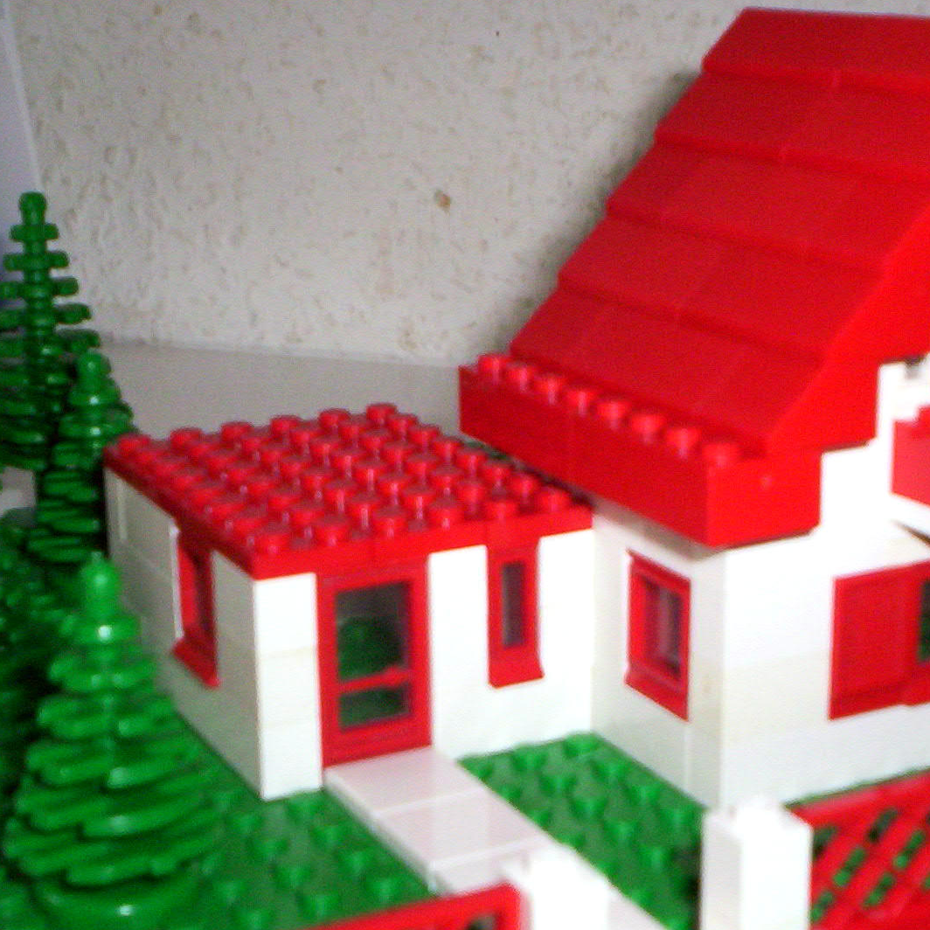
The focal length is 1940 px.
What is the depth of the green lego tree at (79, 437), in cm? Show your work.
Opposite edges: (97, 335), (43, 561)
Actual span ≈ 3.9 cm
Apparent span = √((97 - 43)² + (561 - 335)²) = 232 px
Distance = focal length × actual span / apparent span = 1940 × 3.9 / 232 = 32.6 cm
